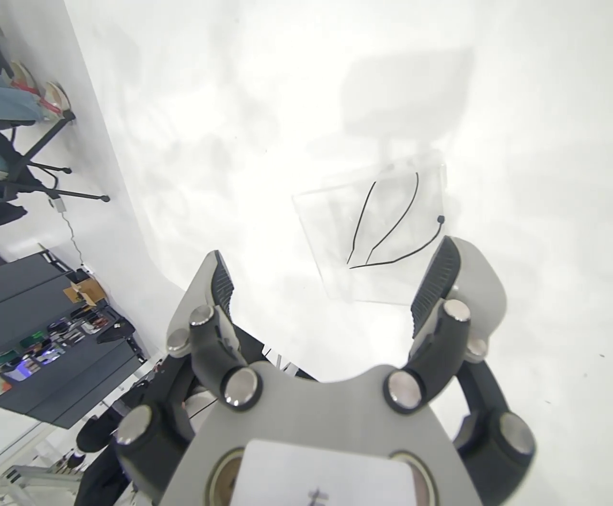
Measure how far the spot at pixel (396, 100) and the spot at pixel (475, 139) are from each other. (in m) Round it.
0.05m
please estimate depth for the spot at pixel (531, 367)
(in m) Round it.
0.17m
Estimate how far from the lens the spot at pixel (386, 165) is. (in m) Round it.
0.15m
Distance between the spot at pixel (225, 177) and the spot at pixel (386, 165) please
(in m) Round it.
0.16m
